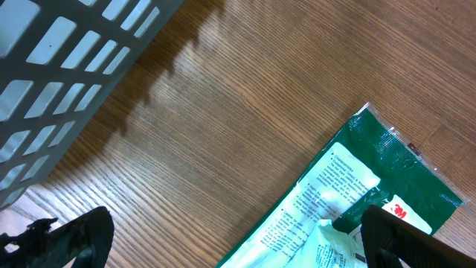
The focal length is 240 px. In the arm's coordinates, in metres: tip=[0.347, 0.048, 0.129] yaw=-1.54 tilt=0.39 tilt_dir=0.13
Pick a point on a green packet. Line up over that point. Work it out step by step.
Green packet: at (369, 170)
Going straight down, the gripper lands at: (244, 159)
Gap right in the picture ~ 0.115 m
Gap up in the picture ~ -0.007 m
Picture right, in the arm's axes = (cos(yaw), sin(yaw)) = (cos(-1.54), sin(-1.54)) = (0.031, -1.000)
Picture up, in the arm's axes = (-sin(yaw), cos(yaw)) = (1.000, 0.031)
Move = gap right * picture right + gap up * picture up = 0.115 * (0.031, -1.000) + (-0.007) * (1.000, 0.031) = (-0.003, -0.115) m
Goal = tip + move = (0.347, 0.048) + (-0.003, -0.115) = (0.344, -0.067) m
Length of the move = sqrt((-0.003)**2 + (-0.115)**2) = 0.115 m
Lined up before the move (within 0.02 m)? 0.115 >= 0.02, so no
